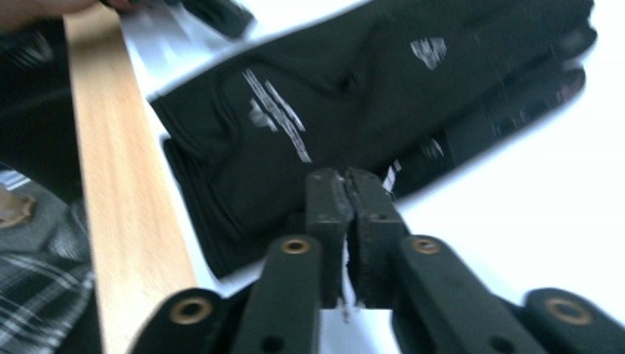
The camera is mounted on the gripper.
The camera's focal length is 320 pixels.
The black gloves located at (354, 96) and point (98, 118): which is further from the camera? point (98, 118)
What is the depth separation between point (557, 220) and point (616, 102), the farther of the two? 0.022 m
distance from camera to point (447, 105)? 0.162 m
Point (159, 58) from the black gloves located at (354, 96), distance? 0.151 m
